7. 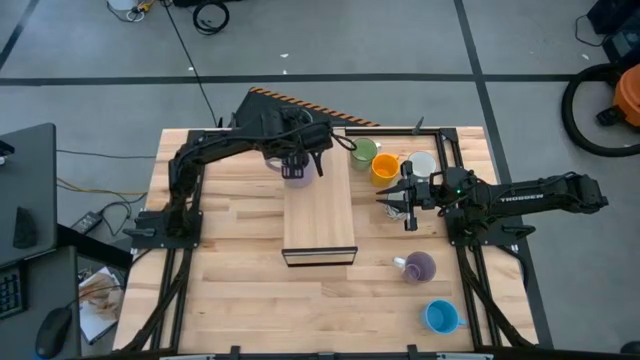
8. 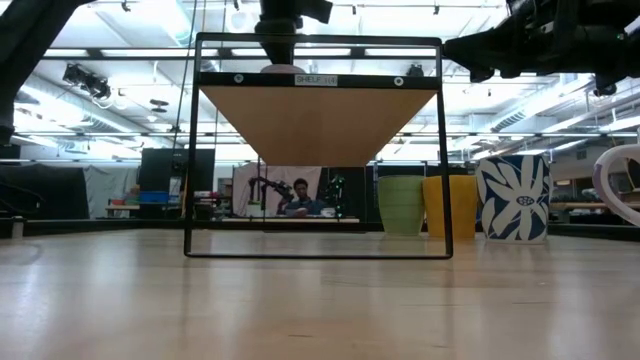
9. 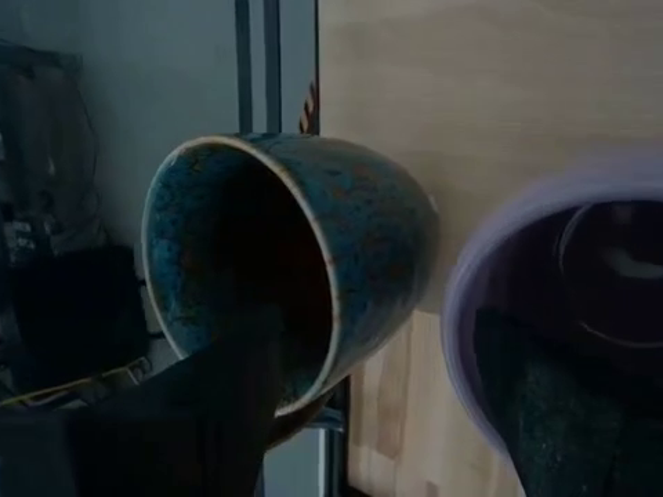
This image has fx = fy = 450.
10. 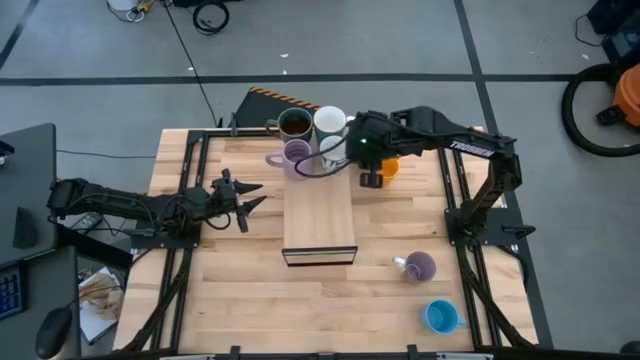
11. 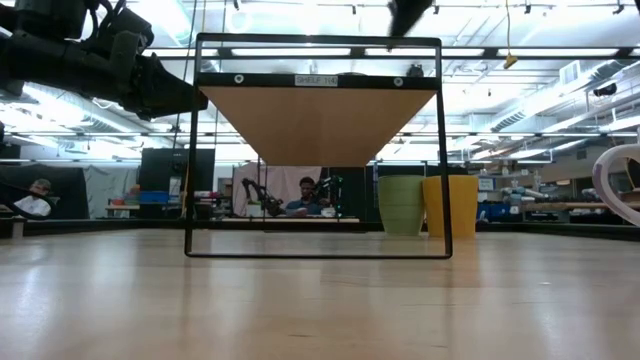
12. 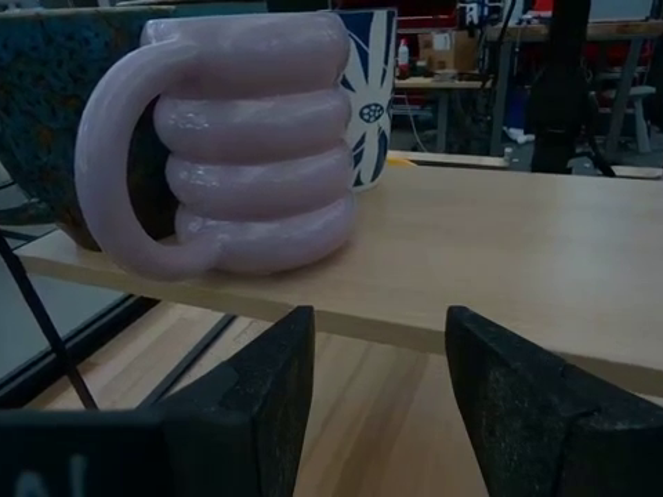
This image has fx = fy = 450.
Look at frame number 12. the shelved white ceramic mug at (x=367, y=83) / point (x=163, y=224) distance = 13.7 cm
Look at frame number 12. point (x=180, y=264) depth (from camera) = 17.0 cm
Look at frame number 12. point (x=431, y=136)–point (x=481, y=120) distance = 42.2 cm
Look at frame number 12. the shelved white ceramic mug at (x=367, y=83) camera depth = 25.9 cm
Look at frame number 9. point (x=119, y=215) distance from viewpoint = 206.8 cm
